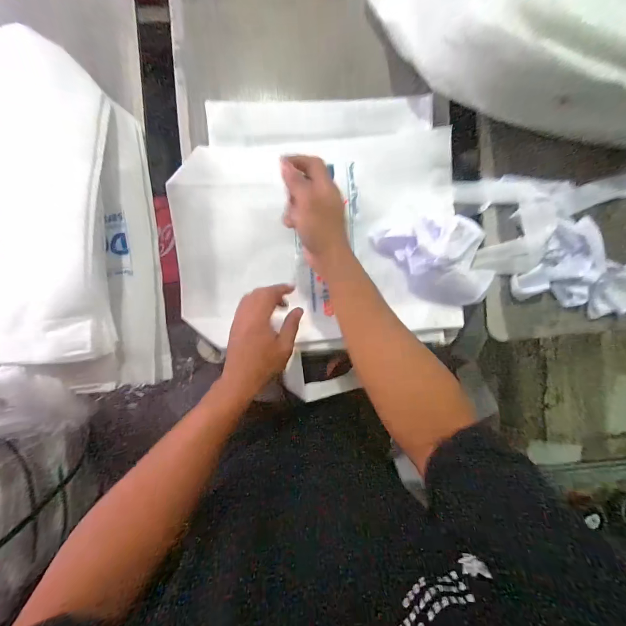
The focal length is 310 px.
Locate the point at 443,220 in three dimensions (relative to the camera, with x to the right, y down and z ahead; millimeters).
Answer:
(182, -130, 429)

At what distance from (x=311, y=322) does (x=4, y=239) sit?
1.374 ft

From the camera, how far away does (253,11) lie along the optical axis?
0.47 m

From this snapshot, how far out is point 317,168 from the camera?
1.073 ft

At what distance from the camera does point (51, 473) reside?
3.049ft

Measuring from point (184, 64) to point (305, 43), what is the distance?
19.0cm

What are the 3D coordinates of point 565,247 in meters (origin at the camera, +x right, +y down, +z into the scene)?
(0.382, -0.099, 0.465)

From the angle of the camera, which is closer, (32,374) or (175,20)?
(32,374)

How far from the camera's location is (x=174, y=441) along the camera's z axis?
0.32 m

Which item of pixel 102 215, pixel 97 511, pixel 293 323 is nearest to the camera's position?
pixel 97 511

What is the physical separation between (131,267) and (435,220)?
443mm

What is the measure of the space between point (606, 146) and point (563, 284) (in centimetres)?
23.3

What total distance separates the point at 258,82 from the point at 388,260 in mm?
351

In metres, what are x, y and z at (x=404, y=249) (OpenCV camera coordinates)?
(0.134, -0.092, 0.449)

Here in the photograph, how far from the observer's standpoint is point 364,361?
1.064 feet

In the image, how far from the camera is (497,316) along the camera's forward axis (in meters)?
0.49

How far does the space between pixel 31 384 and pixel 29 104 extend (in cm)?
37.5

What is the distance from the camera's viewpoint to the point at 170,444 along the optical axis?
321mm

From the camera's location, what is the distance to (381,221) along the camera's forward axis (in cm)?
44.9

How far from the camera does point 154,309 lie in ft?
1.46

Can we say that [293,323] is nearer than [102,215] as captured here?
Yes

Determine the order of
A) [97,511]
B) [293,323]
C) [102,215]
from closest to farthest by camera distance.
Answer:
[97,511] → [293,323] → [102,215]

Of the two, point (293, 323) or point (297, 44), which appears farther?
point (297, 44)
